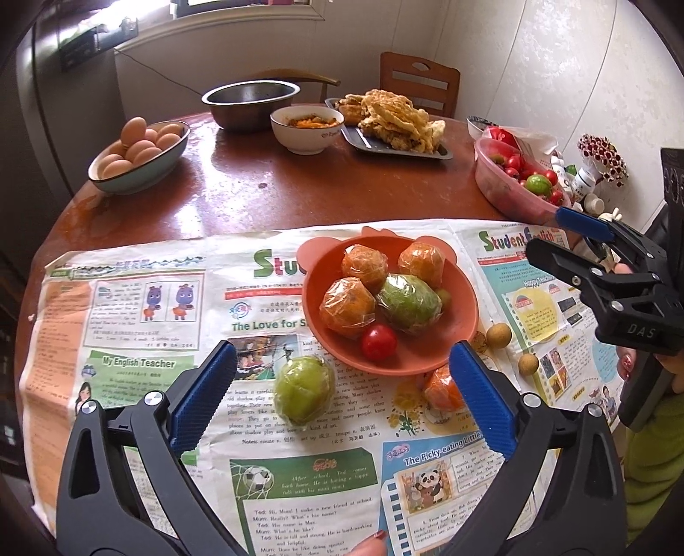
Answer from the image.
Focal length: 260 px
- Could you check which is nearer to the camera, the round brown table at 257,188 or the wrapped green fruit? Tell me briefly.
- Closer: the wrapped green fruit
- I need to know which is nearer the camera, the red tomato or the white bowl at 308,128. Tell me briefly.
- Should be the red tomato.
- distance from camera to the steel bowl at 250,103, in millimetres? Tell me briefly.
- Its depth is about 342 millimeters.
